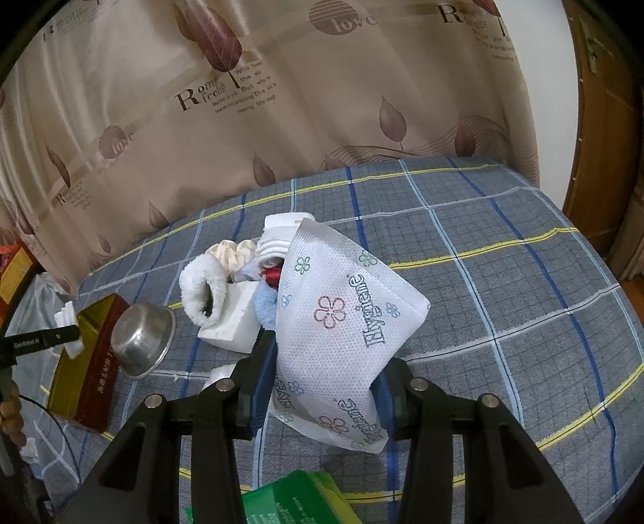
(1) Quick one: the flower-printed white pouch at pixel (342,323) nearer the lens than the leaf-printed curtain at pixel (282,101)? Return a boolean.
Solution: True
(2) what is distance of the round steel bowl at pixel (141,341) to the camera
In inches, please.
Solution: Approx. 9.8 in.
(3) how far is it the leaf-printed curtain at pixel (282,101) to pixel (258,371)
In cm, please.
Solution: Approx. 41.6 cm.
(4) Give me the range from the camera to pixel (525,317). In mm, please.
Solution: Approx. 174 mm.
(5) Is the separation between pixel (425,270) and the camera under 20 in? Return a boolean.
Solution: True
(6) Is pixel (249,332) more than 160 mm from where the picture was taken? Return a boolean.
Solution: True
